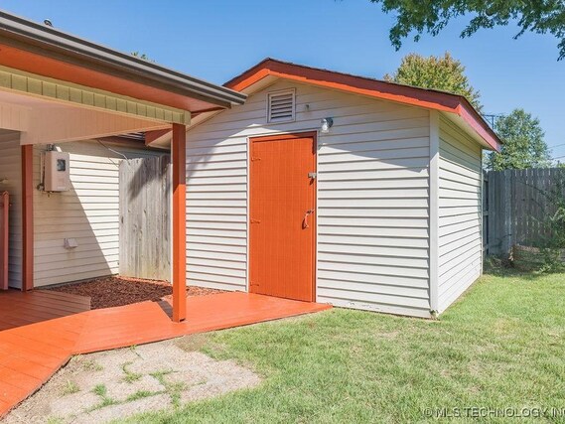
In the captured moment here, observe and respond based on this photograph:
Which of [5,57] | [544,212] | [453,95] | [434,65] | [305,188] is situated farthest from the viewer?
[434,65]

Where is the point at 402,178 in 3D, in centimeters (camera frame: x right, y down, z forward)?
(135, -38, 453)

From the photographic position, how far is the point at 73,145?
6.38 meters

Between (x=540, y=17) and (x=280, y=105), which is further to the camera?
(x=540, y=17)

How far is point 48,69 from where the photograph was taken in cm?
270

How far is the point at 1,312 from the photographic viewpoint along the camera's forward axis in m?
4.67

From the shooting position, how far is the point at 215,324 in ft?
13.5

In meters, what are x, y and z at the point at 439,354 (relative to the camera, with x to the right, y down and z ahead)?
(1.28, 1.16, 3.27)

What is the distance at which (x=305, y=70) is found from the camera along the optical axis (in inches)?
193

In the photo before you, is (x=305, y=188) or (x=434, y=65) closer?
(x=305, y=188)

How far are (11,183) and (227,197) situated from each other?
3.23 meters

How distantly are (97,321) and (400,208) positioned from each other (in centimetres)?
348

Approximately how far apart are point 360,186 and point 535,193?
528cm

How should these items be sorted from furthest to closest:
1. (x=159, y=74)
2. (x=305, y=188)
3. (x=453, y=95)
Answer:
(x=305, y=188) → (x=453, y=95) → (x=159, y=74)

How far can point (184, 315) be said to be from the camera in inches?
165

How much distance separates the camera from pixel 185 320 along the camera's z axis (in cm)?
422

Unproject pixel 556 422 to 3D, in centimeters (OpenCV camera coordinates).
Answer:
(154, 118, 225)

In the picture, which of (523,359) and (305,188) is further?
(305,188)

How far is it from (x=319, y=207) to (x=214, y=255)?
184 centimetres

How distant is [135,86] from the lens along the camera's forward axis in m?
3.13

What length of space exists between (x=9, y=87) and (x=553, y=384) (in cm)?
419

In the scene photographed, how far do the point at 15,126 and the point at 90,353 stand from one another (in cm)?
381

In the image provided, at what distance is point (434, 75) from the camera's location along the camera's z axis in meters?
17.8
